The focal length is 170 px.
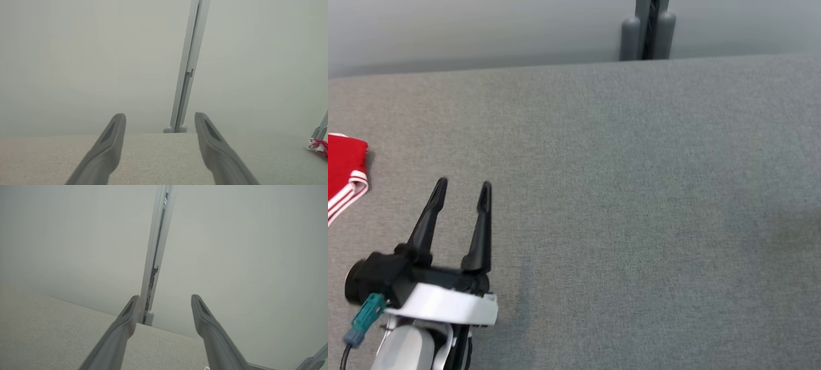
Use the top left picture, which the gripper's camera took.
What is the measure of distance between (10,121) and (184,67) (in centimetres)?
65.1

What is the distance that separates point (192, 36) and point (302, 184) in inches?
22.15

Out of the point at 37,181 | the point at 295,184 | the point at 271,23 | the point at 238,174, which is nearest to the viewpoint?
the point at 238,174

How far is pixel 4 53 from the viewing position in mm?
513

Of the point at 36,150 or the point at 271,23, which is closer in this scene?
the point at 36,150

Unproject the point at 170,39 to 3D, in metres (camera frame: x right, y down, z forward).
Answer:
(0.023, -0.194, 0.655)

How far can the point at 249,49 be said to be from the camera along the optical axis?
0.77 meters

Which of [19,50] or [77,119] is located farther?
[77,119]

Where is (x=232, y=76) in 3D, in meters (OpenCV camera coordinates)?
(0.310, -0.070, 0.791)

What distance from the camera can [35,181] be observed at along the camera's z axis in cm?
24.6

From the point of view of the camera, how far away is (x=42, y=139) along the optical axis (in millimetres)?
361

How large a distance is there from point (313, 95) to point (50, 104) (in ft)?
4.23

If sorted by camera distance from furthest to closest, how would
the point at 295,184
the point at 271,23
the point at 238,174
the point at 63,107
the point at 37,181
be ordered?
the point at 271,23 → the point at 63,107 → the point at 295,184 → the point at 37,181 → the point at 238,174

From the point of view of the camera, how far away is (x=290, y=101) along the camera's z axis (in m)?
0.93

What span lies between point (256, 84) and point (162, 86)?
1.549 ft

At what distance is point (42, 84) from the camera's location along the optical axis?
0.57 m

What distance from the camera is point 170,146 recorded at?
1.277 ft

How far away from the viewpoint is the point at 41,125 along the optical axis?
0.61 metres

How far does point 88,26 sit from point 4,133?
46.8 cm

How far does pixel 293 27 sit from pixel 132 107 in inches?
31.40

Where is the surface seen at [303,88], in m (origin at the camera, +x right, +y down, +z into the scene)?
(0.751, -0.025, 0.925)

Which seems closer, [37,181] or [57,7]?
[37,181]

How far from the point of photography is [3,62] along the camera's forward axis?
1.704 feet
